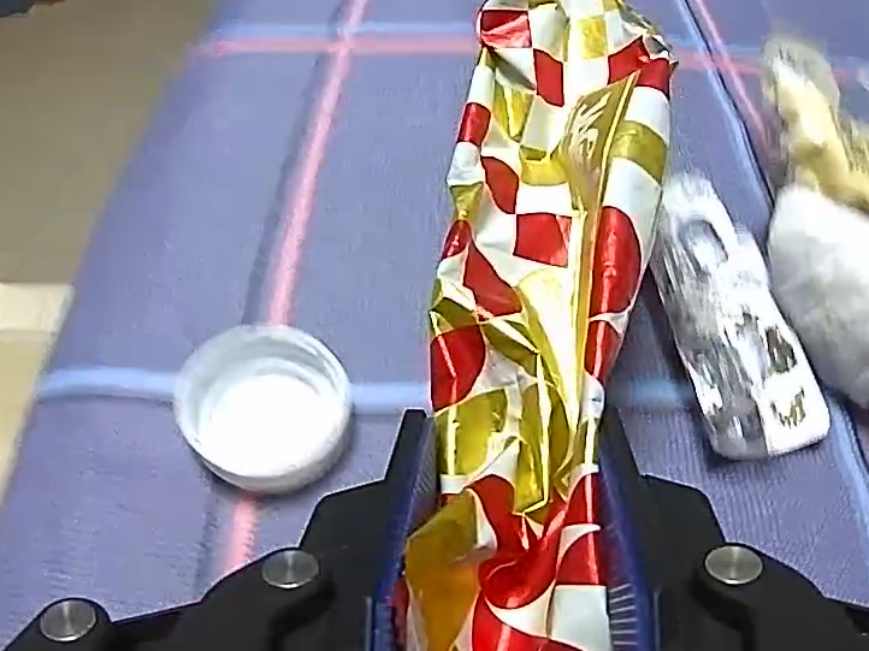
Question: Which lies at the greater depth: the purple tablecloth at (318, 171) or the white cap?
Answer: purple tablecloth

Question: I'm wondering whether the blister pack is less wide than 4 centimetres.
Answer: yes

Question: what is distance of the crumpled tissue to the camera
(in centimeters) Round it. Number only.
Answer: 17

